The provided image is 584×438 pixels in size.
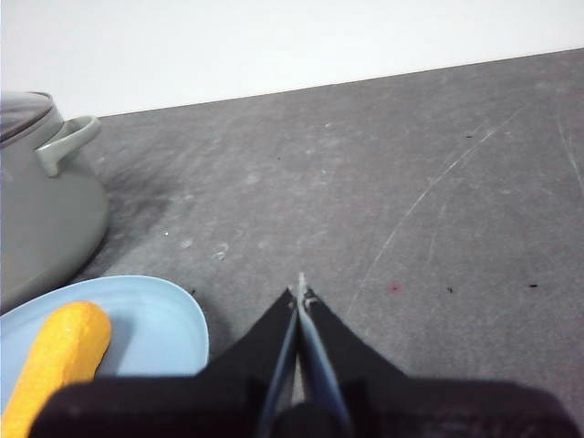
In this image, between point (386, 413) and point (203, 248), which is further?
point (203, 248)

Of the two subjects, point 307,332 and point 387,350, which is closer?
point 307,332

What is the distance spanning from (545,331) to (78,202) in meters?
0.362

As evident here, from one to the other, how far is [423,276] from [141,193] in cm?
35.1

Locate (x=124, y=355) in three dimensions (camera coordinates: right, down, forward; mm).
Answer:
(-119, 94, 281)

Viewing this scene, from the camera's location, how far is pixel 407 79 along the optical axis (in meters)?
0.676

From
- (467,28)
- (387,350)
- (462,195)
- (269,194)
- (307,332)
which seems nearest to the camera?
(307,332)

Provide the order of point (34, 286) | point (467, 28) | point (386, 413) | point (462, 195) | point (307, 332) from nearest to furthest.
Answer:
point (386, 413)
point (307, 332)
point (34, 286)
point (462, 195)
point (467, 28)

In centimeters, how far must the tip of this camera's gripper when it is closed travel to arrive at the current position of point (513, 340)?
17.1

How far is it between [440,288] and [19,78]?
0.887 metres

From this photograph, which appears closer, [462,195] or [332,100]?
[462,195]

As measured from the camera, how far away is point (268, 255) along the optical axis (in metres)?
0.352

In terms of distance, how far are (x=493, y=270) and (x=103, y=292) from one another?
0.291 m

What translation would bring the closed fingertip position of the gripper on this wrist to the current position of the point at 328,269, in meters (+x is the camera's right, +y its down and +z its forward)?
(0.023, 0.015, 0.188)

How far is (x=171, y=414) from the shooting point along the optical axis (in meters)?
0.052

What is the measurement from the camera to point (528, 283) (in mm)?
274

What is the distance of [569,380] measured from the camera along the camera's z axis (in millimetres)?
216

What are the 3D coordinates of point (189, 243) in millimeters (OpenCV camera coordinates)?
(-104, 24, 389)

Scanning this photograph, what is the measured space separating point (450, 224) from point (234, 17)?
21.40 inches

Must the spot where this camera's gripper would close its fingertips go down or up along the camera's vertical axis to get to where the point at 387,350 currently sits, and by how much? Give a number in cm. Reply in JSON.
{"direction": "down", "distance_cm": 5.5}

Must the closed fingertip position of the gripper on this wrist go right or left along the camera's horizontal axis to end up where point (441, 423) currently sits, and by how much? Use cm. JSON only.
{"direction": "right", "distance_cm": 1.8}

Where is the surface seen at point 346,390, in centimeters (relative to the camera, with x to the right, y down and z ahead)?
(0.8, 2.9, 7.0)

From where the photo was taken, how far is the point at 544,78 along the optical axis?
565 millimetres

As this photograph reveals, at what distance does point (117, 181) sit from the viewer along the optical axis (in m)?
0.543

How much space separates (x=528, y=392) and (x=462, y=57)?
724 millimetres

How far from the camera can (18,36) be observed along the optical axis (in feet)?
2.474

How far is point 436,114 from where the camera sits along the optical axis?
0.533m
